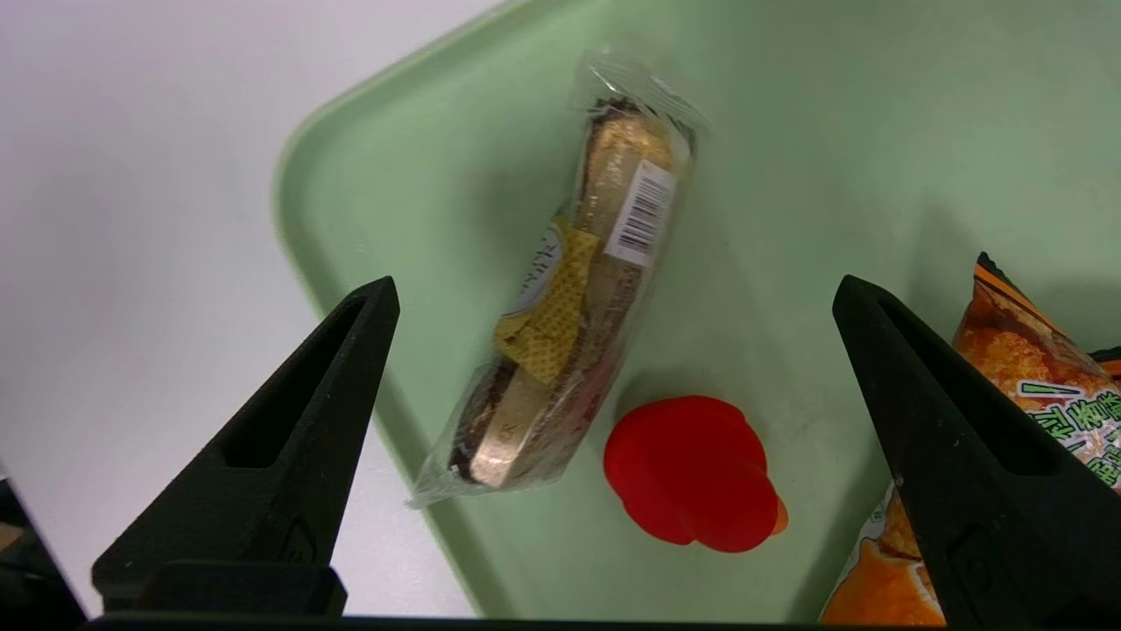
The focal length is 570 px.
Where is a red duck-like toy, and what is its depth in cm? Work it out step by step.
Pixel: (693, 474)
Edge pixels: (662, 400), (714, 549)
Size in the image = √((714 − 662)² + (549 − 400)²) = 158 px
Physical size ≈ 4.3 cm
Distance = focal length × physical size / size in the image = 570 × 4.3 / 158 = 15.5 cm
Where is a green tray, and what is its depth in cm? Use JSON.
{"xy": [831, 131], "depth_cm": 17.8}
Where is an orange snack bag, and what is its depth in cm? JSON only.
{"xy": [1033, 369], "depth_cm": 13.3}
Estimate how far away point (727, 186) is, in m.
0.18
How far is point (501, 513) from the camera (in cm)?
19.4
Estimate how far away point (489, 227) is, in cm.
18.6
